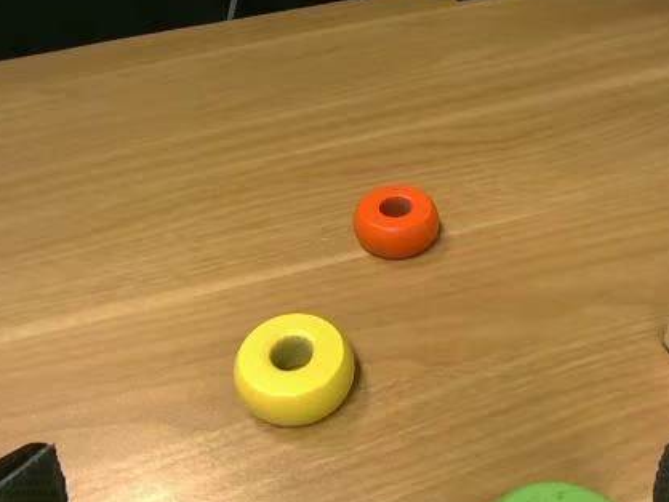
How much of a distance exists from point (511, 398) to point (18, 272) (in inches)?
10.22

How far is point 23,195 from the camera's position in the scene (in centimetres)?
39.3

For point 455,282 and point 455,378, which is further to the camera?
point 455,282

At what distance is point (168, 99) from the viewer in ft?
1.546

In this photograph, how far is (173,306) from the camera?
306 millimetres

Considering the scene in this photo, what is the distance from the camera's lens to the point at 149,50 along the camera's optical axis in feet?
1.790

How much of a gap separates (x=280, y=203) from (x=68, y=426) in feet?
0.534

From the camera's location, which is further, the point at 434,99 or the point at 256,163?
the point at 434,99

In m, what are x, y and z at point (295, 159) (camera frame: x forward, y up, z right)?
(0.394, 0.057, -0.024)

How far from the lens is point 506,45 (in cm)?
48.9

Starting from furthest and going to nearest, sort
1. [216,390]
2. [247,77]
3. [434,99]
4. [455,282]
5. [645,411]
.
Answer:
[247,77] → [434,99] → [455,282] → [216,390] → [645,411]

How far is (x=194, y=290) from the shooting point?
0.314 metres

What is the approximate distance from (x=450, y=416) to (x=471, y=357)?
32mm

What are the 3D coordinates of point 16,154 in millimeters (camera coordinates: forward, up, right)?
(432, 66, -216)

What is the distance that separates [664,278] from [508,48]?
0.862 ft

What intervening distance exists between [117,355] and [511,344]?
17.6 cm

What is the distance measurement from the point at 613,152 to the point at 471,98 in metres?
0.107

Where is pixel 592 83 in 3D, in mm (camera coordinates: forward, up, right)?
(432, 117, 181)

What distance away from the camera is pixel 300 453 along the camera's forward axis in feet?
0.783

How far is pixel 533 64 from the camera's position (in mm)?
461

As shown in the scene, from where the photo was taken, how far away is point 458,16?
54.1 centimetres

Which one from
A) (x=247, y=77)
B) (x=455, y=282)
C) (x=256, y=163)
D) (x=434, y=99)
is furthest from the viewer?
(x=247, y=77)
